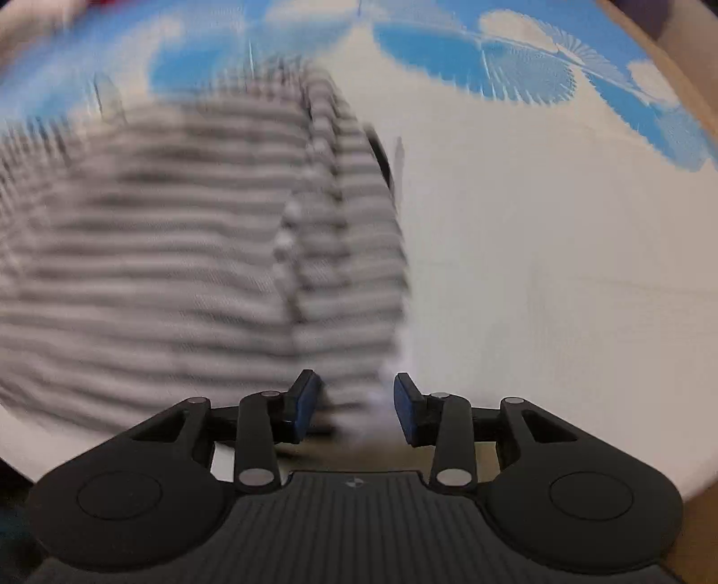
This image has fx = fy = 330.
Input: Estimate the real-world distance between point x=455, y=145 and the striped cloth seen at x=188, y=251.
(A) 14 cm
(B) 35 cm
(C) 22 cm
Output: C
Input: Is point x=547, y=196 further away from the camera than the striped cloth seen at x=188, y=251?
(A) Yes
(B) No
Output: A
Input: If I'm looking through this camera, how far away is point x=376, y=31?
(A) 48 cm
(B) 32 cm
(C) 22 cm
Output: B
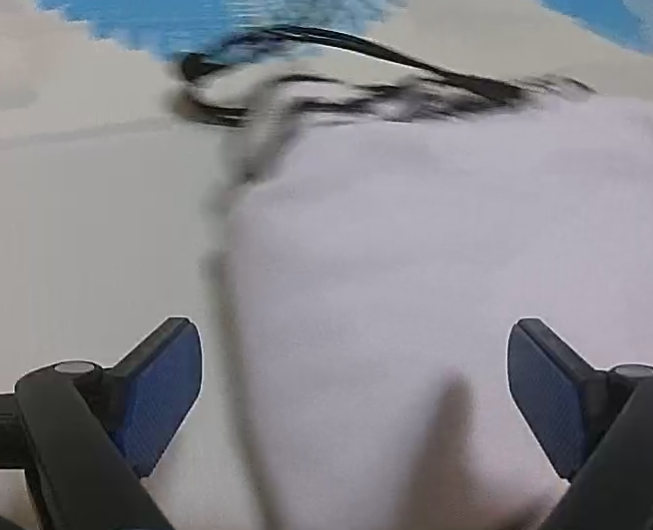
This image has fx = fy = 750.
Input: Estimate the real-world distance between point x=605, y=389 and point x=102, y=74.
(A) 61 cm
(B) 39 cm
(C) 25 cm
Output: C
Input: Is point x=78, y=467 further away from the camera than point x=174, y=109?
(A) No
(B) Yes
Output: A
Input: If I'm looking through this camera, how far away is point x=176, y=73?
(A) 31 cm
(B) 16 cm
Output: A
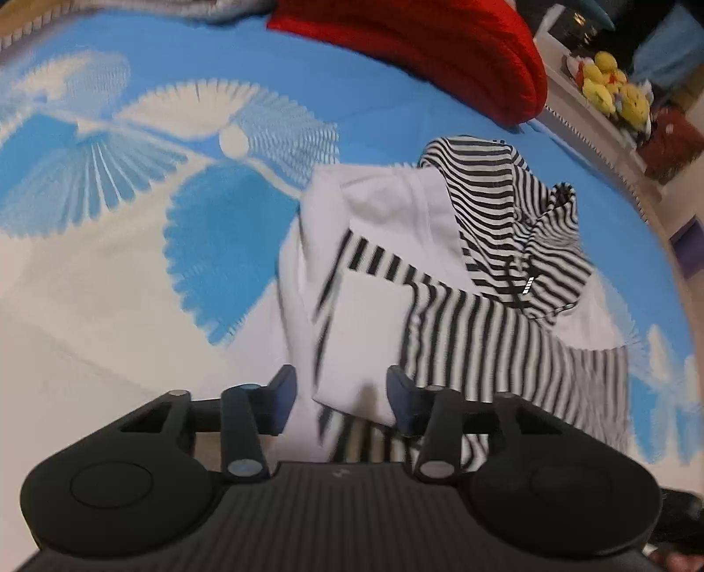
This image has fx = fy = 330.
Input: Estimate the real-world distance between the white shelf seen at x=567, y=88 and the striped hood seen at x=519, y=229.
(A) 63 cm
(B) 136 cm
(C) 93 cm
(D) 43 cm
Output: C
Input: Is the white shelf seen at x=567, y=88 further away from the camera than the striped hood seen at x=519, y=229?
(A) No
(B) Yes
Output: B
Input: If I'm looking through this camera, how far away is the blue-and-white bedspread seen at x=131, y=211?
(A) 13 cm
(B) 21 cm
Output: B
